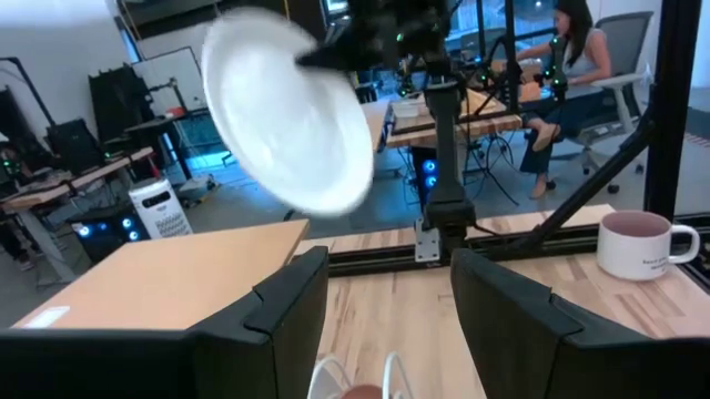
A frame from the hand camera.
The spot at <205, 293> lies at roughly 87.3 cm from the camera.
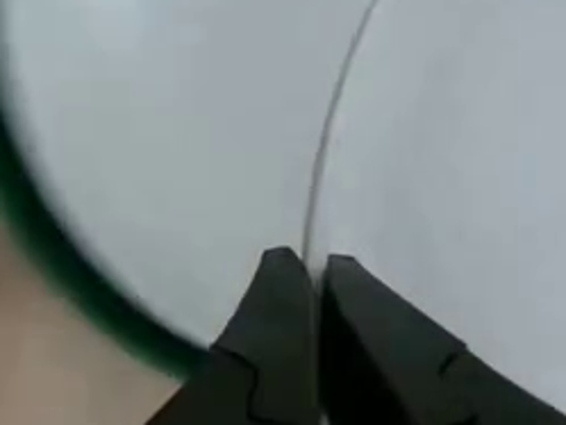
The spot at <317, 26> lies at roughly 23.6 cm from the camera.
